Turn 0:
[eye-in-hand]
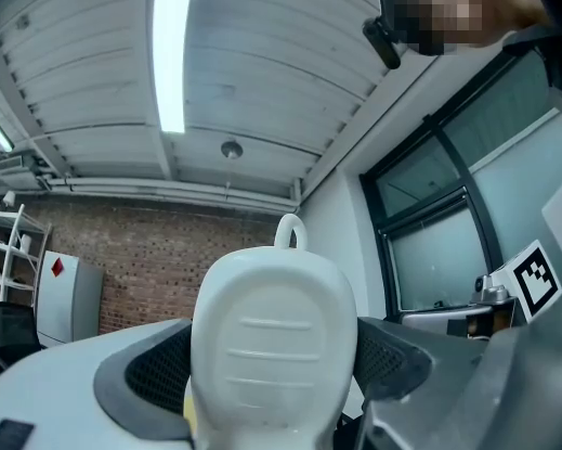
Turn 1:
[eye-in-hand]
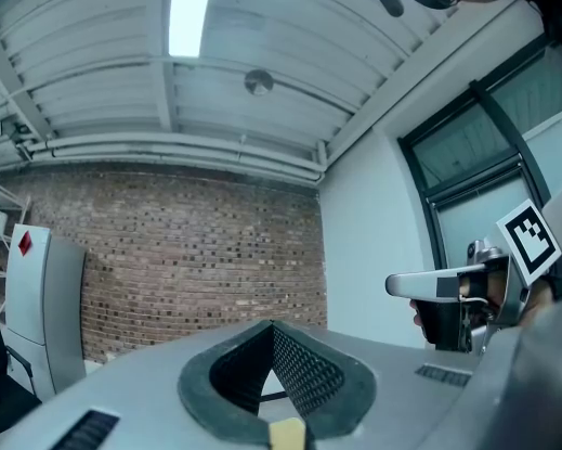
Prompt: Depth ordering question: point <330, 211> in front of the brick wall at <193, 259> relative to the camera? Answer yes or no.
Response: no

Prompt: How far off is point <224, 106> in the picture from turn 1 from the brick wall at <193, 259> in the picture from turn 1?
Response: Close to 1.50 m.

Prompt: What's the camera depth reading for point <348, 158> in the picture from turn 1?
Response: Depth: 1.75 m.

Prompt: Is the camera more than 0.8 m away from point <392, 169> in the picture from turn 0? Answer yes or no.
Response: yes

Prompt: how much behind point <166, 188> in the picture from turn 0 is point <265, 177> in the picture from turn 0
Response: Around 0.55 m, I think.

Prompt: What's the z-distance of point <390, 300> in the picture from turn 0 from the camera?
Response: Roughly 1.22 m.

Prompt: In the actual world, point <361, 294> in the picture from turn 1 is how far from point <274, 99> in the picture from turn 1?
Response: 1.99 m

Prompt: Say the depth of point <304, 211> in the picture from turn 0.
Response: Estimated at 2.44 m.

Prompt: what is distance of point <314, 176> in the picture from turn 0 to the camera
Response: It's about 2.05 m away.

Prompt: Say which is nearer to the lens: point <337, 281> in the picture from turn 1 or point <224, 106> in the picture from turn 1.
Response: The closer one is point <224, 106> in the picture from turn 1.

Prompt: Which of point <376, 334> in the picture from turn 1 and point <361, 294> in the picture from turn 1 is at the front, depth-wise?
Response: That's point <376, 334> in the picture from turn 1.

